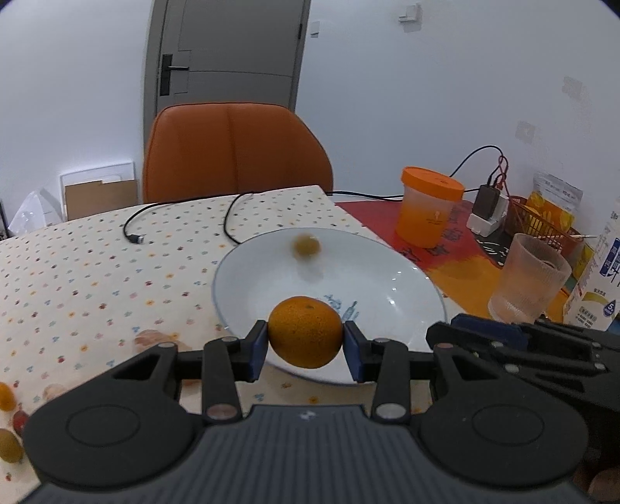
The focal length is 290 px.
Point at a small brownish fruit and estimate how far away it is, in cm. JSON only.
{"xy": [306, 245], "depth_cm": 31.4}
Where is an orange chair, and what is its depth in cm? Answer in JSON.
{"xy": [236, 151], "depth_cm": 63.0}
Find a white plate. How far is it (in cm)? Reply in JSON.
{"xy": [248, 279], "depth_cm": 26.4}
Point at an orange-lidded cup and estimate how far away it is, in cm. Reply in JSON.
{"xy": [429, 207], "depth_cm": 38.9}
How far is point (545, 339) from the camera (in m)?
0.135
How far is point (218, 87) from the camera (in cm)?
131.2
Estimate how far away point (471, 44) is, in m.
0.591
